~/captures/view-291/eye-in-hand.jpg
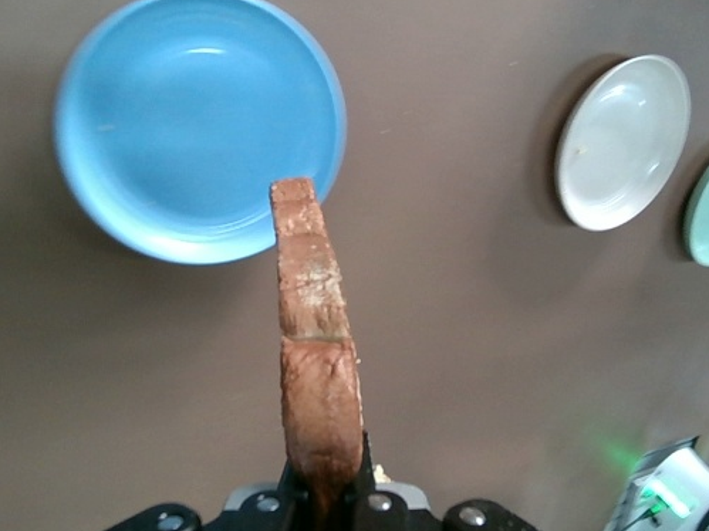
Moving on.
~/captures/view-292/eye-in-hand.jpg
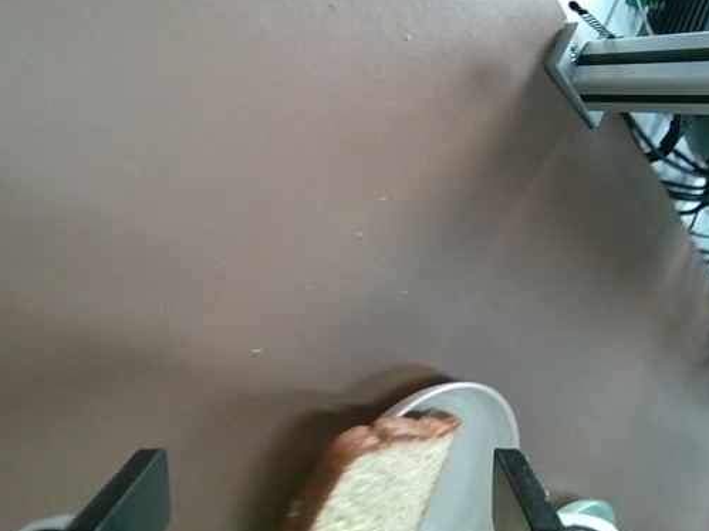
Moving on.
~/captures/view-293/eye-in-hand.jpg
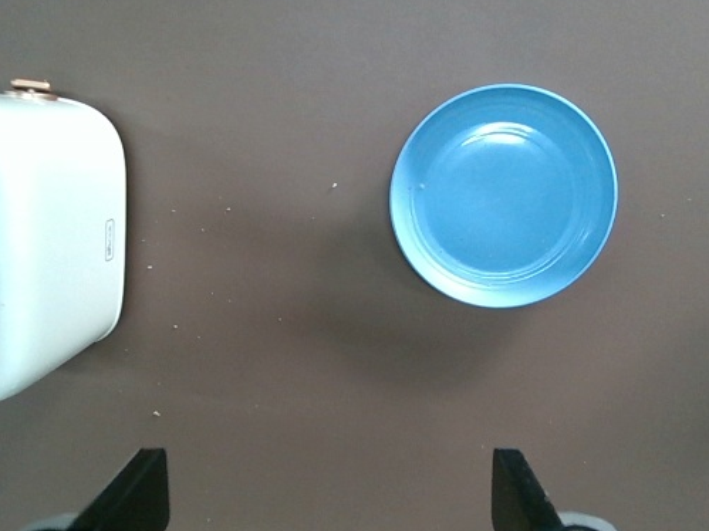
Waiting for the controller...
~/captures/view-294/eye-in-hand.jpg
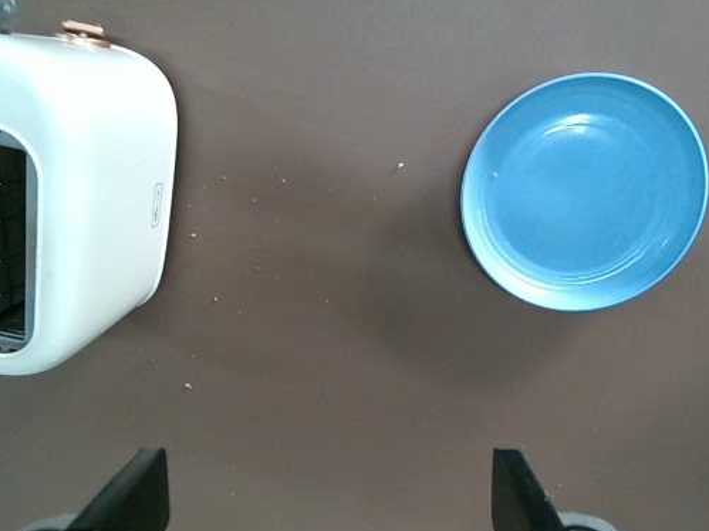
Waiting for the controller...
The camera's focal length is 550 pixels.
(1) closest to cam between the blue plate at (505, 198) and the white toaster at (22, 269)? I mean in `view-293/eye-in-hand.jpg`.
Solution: the white toaster
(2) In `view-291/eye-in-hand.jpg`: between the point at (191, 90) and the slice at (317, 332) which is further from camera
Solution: the point at (191, 90)
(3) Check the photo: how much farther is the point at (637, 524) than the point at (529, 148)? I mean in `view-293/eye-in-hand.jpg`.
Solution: ~95 mm
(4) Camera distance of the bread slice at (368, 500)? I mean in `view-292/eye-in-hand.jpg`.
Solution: ~299 mm
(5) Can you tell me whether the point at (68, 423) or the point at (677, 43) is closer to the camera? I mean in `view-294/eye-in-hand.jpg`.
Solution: the point at (677, 43)
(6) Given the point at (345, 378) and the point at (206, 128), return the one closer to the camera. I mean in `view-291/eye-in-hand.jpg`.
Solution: the point at (345, 378)
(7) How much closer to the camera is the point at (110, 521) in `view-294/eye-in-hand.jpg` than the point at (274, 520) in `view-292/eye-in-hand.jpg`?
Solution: 212 mm
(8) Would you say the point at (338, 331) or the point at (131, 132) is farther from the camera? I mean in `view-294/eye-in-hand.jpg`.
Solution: the point at (338, 331)
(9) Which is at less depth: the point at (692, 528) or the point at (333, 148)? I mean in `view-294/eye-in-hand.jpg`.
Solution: the point at (333, 148)
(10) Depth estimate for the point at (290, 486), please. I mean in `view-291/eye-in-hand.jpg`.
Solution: ~129 mm
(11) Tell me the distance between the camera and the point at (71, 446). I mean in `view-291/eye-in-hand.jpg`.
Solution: ~479 mm
